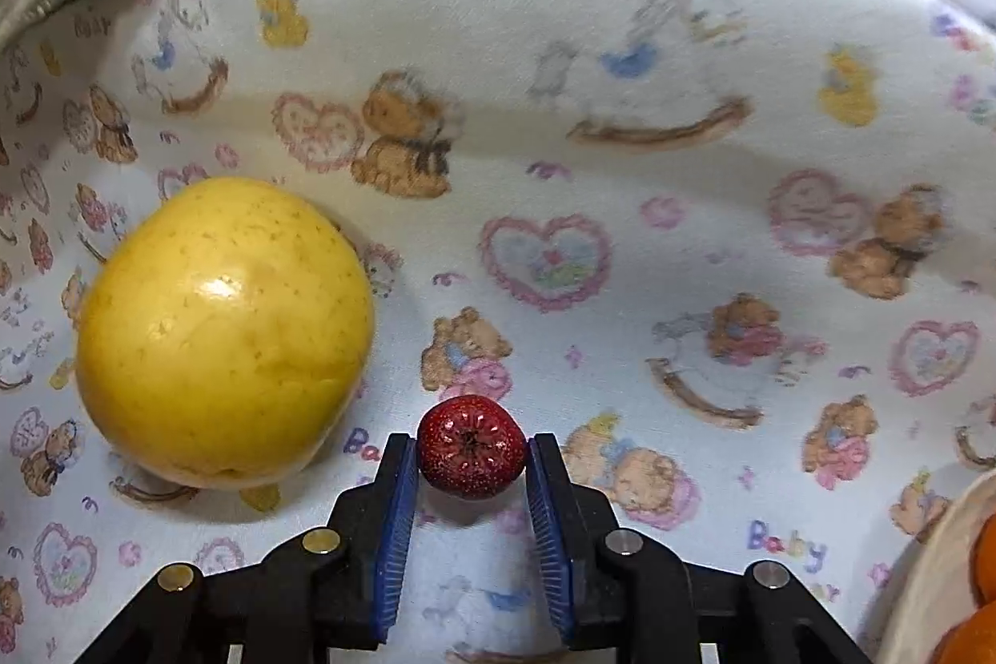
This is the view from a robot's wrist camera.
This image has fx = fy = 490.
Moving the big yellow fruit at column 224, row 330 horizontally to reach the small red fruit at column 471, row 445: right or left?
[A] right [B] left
[A]
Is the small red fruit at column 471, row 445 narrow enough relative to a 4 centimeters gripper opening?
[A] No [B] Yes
[B]
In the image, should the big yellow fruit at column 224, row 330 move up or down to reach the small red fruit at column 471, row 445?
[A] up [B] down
[B]
